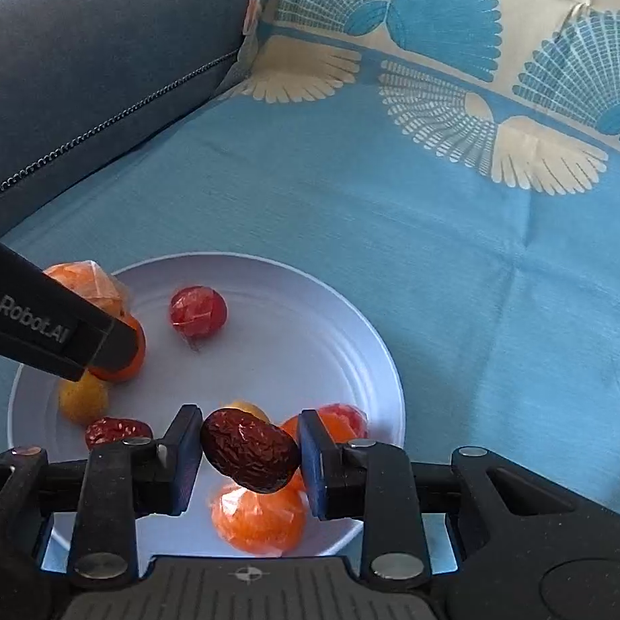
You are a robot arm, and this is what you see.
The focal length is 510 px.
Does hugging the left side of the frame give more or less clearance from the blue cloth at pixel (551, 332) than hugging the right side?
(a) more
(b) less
(a) more

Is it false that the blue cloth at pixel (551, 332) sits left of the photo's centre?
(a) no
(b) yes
(b) yes

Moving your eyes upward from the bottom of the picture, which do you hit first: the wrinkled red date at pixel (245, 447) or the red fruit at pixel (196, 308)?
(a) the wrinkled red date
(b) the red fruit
(a) the wrinkled red date

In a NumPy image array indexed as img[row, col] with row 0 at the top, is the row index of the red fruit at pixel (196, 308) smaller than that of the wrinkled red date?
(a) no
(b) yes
(b) yes

